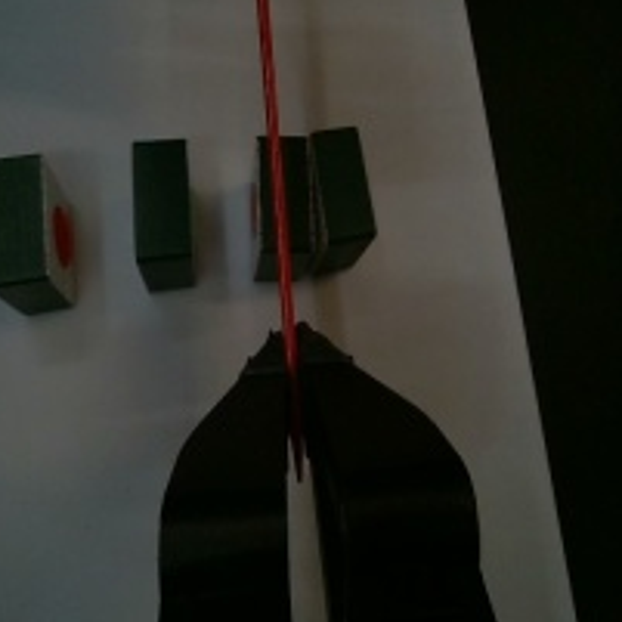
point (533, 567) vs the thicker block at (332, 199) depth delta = 3.4 cm.
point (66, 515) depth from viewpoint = 17.4 cm.
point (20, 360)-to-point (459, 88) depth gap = 5.1 cm.
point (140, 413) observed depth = 18.4 cm.
